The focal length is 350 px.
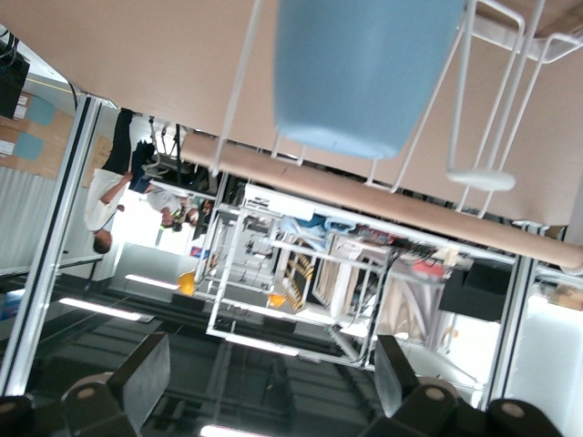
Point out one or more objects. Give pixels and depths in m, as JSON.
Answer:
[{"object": "cup holder", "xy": [496, 177], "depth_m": 0.141}, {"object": "light-blue cup", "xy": [364, 73], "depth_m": 0.132}]

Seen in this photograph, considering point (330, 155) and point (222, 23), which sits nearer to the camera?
point (222, 23)

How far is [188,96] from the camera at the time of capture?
2.059 ft

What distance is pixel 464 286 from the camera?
90.61 inches

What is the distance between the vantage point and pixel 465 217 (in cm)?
19.0

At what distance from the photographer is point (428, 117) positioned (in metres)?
0.466

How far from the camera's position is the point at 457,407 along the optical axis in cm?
10.0

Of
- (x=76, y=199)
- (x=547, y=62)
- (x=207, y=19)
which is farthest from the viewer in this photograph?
(x=76, y=199)

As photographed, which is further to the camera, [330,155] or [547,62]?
[330,155]

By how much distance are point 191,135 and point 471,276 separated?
2.468 metres

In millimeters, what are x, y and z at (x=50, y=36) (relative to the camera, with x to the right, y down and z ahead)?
(-364, -277, 524)

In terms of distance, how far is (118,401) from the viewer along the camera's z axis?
10.8 centimetres

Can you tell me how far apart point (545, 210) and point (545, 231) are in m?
0.242

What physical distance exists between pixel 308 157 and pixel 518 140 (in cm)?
46.2

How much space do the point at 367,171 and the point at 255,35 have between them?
50.5 cm

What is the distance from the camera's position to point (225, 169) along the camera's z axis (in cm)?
17.7

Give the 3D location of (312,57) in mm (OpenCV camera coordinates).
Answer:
(7, -64, 136)

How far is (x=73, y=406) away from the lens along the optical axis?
3.86 inches
